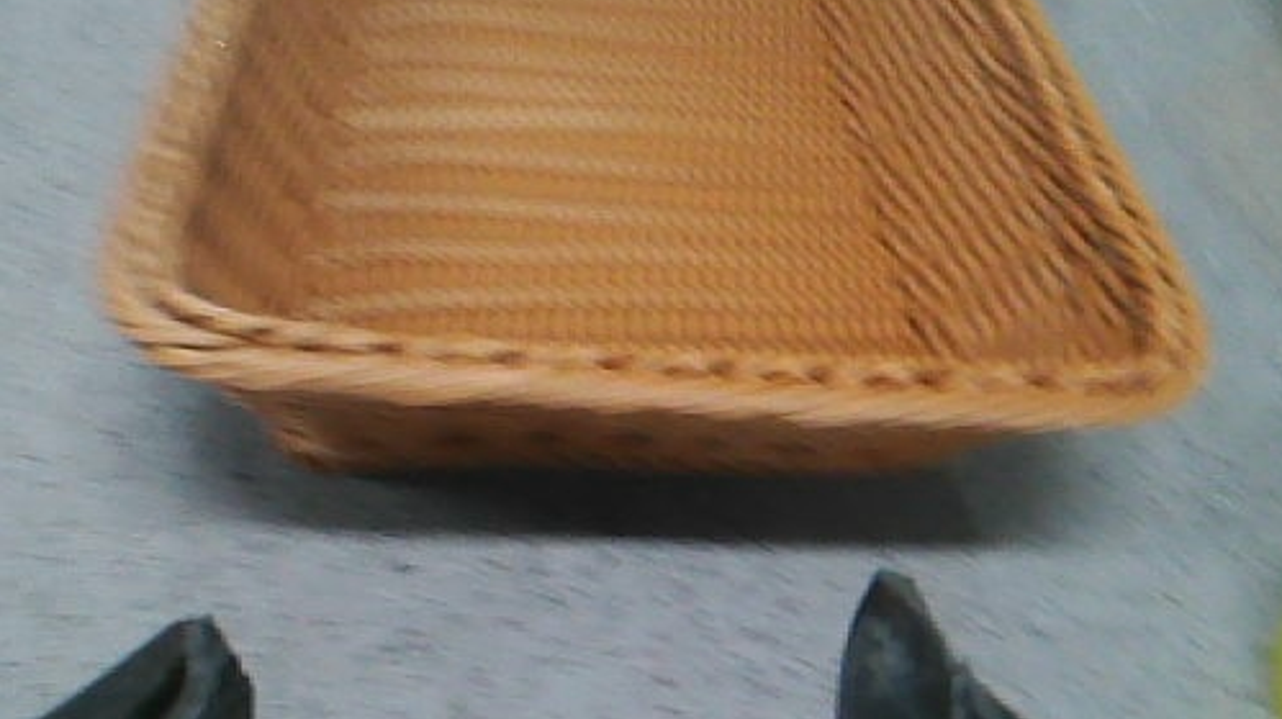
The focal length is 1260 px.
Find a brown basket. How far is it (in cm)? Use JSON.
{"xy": [545, 170], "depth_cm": 38.9}
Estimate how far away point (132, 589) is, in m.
0.28
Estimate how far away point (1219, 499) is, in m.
0.34
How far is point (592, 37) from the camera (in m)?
0.44
